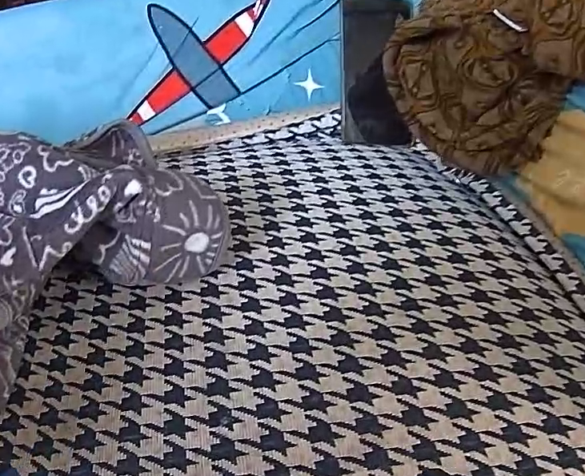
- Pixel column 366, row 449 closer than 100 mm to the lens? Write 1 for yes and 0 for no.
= 0
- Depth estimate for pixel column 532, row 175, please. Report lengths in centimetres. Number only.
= 44.3
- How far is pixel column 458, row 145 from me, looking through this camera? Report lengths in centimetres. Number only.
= 43.9
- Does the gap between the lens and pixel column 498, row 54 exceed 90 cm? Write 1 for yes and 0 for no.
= 0
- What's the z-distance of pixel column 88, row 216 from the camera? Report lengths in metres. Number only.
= 0.318
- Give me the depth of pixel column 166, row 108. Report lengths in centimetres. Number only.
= 60.1
